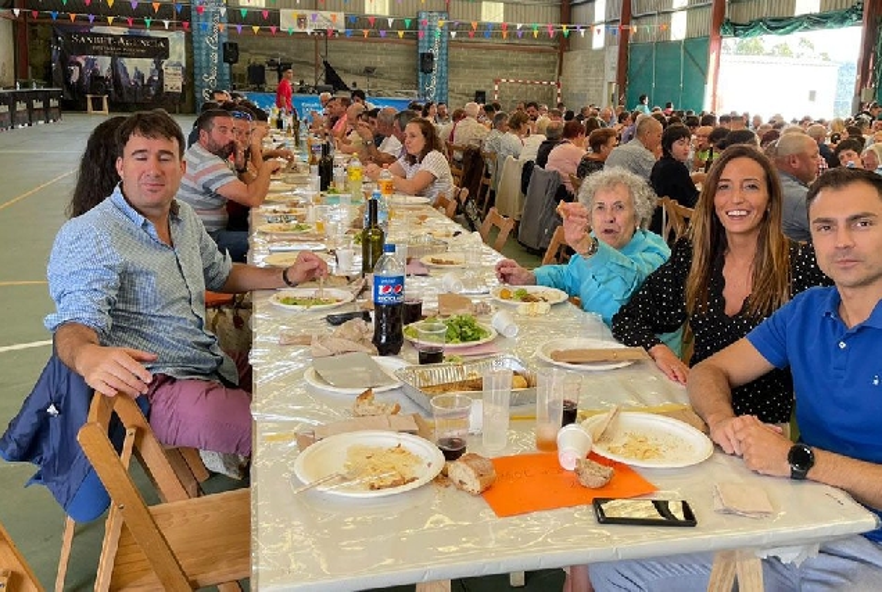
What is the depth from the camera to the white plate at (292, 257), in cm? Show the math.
Opposite edges: (262, 260), (333, 257)
Real span parallel to the image plane ~ 29.8 cm
Span in pixels = sqrt((333 - 262)**2 + (260 - 257)**2) = 71 px
Focal length ~ 800 px
Depth = focal length * real span / span in pixels = 800 * 29.8 / 71 = 335.8 cm
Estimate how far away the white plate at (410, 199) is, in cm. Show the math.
Opposite edges: (390, 198), (430, 203)
Real span parallel to the image plane ~ 26.7 cm
Span in pixels = sqrt((430 - 390)**2 + (203 - 198)**2) = 40 px
Depth = focal length * real span / span in pixels = 800 * 26.7 / 40 = 534.0 cm
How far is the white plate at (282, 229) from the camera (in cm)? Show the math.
Opposite edges: (257, 230), (315, 229)
Real span parallel to the image plane ~ 29.8 cm
Span in pixels = sqrt((315 - 257)**2 + (230 - 229)**2) = 58 px
Depth = focal length * real span / span in pixels = 800 * 29.8 / 58 = 411.0 cm
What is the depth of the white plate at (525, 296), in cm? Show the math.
Opposite edges: (491, 294), (568, 296)
Real span parallel to the image plane ~ 27.3 cm
Span in pixels = sqrt((568 - 491)**2 + (296 - 294)**2) = 77 px
Depth = focal length * real span / span in pixels = 800 * 27.3 / 77 = 283.6 cm
